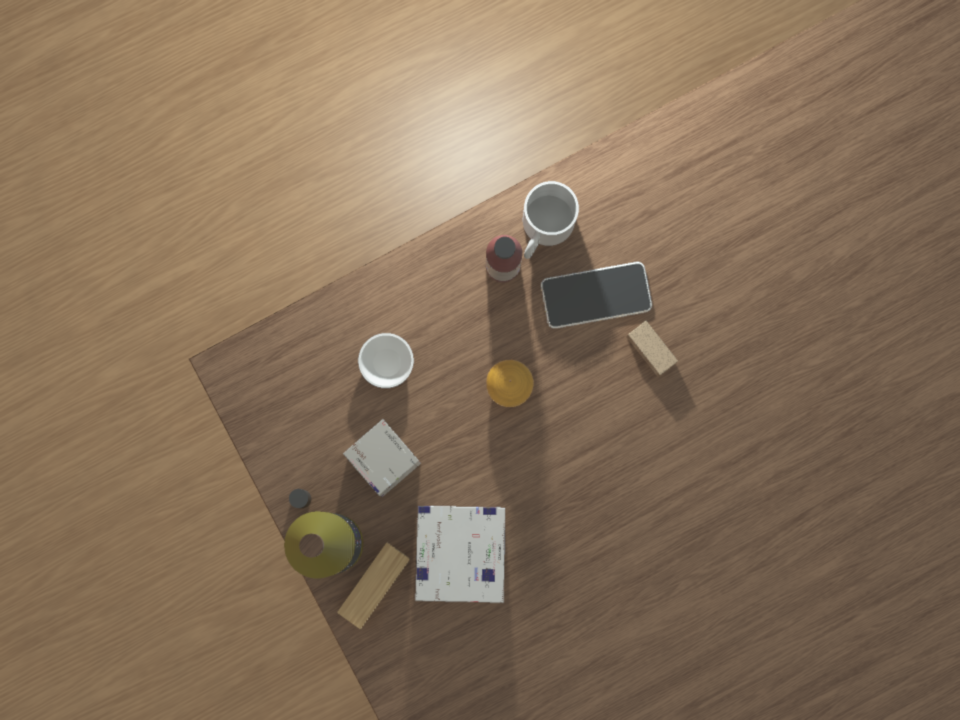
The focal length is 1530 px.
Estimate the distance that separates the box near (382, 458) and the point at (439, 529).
As the crow flies, the box near (382, 458) to the point at (439, 529) is 0.4 ft.
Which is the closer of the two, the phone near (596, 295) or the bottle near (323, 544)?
For the phone near (596, 295) versus the bottle near (323, 544), closer to the camera is the bottle.
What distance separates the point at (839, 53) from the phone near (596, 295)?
The distance of the point at (839, 53) from the phone near (596, 295) is about 1.7 ft.
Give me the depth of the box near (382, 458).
From where the picture was taken, the box near (382, 458) is about 7.2 ft away.
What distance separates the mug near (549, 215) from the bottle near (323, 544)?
Between the mug near (549, 215) and the bottle near (323, 544), the distance is 2.1 ft.
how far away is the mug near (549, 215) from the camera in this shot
The camera sees the mug near (549, 215) at a depth of 7.6 ft.
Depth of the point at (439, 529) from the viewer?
The point at (439, 529) is at a depth of 7.1 ft.
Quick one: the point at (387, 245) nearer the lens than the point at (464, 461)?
no
